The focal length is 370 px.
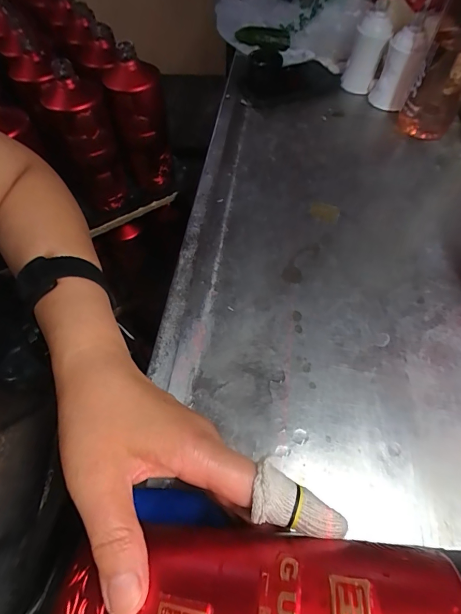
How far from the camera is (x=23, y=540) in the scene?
9.50 inches

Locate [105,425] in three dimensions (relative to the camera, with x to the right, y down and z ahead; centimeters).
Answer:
(-6.3, 6.0, 18.8)

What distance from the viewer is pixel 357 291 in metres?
0.411

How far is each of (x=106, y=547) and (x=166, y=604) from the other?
0.115ft

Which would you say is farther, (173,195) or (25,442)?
(173,195)

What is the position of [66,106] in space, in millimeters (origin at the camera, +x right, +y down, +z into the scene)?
(-226, -275, 511)

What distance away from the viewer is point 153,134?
0.594 metres

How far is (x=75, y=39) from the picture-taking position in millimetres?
636

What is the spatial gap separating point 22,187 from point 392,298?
36.9 centimetres

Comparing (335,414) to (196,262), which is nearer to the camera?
(335,414)

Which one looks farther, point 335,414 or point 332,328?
point 332,328

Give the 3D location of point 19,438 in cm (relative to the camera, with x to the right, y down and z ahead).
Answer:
(-15.1, 9.4, 26.7)

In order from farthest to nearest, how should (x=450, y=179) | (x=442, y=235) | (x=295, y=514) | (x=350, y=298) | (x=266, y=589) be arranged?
(x=450, y=179) → (x=442, y=235) → (x=350, y=298) → (x=295, y=514) → (x=266, y=589)

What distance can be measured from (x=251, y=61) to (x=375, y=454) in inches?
28.12

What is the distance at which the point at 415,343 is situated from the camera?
14.65 inches

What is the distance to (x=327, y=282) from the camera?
1.354 ft

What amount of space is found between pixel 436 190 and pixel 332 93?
301 mm

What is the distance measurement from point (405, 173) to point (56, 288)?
519 mm

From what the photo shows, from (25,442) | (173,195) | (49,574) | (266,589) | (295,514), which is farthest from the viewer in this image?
(173,195)

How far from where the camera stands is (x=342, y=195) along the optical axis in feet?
1.681

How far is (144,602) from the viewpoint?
16.0cm

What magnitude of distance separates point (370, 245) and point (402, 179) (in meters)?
0.161

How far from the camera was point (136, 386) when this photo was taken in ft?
0.689
